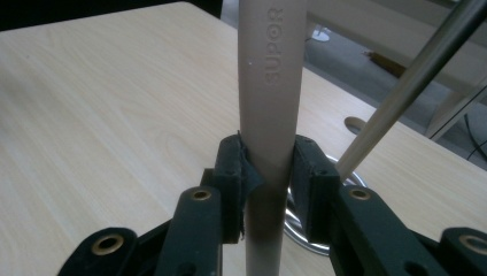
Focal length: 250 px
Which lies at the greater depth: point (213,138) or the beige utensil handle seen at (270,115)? Point (213,138)
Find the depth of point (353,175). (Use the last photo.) 332 millimetres
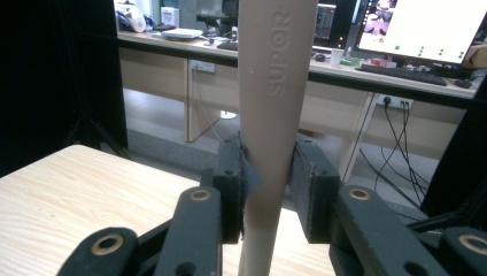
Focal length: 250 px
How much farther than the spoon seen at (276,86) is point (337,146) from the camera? 1797 millimetres
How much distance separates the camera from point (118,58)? 1163 millimetres
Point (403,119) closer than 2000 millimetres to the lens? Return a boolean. True
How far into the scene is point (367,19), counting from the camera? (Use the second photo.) 1276 millimetres
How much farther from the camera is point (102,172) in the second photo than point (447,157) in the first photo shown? 149 millimetres
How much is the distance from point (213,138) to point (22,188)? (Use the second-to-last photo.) 213 millimetres
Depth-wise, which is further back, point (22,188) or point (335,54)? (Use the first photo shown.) Point (335,54)
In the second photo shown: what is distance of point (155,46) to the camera 1133 millimetres
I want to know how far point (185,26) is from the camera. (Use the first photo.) 539 millimetres
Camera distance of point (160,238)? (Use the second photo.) 66 millimetres
